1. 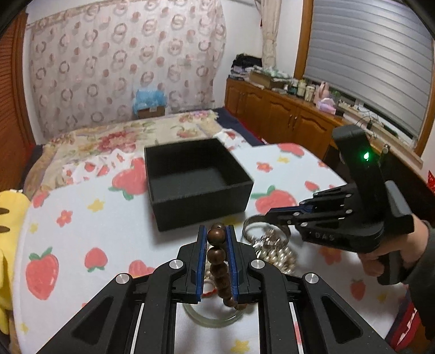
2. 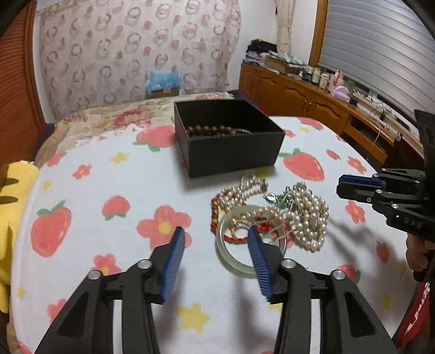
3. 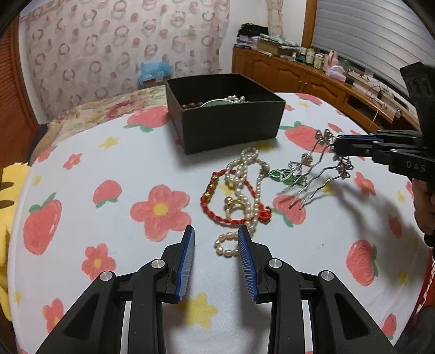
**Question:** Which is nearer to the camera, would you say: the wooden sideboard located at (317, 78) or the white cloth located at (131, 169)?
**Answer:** The white cloth.

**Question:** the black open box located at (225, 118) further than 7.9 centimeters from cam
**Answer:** Yes.

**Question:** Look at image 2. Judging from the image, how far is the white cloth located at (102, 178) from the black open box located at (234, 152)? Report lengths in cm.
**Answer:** 18.0 centimeters.

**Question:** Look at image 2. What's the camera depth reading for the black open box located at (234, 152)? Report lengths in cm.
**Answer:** 21.0 centimeters.

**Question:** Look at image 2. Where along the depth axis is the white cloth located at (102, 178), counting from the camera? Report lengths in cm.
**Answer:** 20.6 centimeters.

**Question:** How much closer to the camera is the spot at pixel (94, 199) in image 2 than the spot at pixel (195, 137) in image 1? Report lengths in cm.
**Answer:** 88.7 centimeters.

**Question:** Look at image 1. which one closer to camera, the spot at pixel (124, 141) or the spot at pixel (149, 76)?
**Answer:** The spot at pixel (124, 141).

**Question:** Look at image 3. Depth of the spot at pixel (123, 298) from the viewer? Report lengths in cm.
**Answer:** 5.8 centimeters.

